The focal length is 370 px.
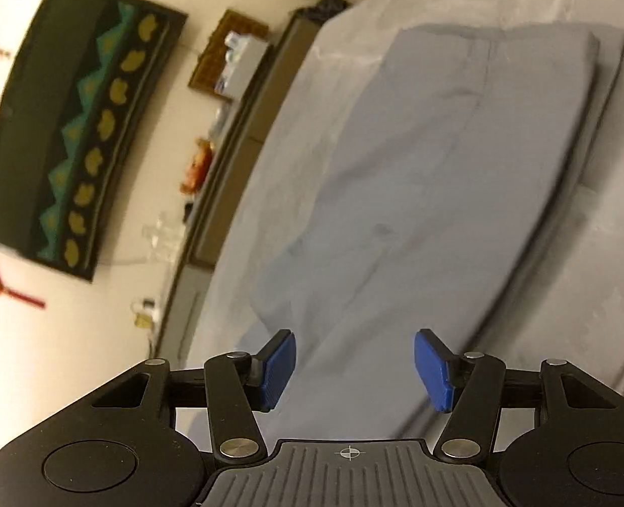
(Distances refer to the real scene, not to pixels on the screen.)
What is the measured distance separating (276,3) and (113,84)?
34.71 inches

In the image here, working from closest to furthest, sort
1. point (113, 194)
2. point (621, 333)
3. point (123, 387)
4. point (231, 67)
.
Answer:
point (123, 387) < point (621, 333) < point (231, 67) < point (113, 194)

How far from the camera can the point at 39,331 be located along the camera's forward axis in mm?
1800

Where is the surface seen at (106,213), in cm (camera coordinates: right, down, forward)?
(-102.2, -19.9, 165.9)

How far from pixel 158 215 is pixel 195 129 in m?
0.468

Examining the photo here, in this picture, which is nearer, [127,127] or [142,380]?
[142,380]

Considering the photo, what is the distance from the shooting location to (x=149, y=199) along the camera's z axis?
177.4 centimetres

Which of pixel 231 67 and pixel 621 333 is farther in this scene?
pixel 231 67

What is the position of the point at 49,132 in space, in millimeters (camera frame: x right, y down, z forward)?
(-1273, -573, 1406)

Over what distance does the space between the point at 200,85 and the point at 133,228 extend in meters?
0.788

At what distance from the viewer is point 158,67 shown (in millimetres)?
1484

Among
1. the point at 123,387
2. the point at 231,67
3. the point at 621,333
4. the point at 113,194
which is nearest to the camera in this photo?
the point at 123,387

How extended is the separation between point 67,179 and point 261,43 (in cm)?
110.1

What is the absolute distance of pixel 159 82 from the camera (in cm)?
158.9

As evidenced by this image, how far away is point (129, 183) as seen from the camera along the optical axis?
67.48 inches

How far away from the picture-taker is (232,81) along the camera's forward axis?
4.542 feet

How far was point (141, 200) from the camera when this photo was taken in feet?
5.788

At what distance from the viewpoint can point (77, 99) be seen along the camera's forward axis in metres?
1.404

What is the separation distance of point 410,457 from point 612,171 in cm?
15.5

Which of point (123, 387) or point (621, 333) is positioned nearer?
point (123, 387)

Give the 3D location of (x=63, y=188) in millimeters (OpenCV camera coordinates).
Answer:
(-1222, -320, 1524)

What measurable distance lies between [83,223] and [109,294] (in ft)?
1.476

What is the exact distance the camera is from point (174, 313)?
5.537ft
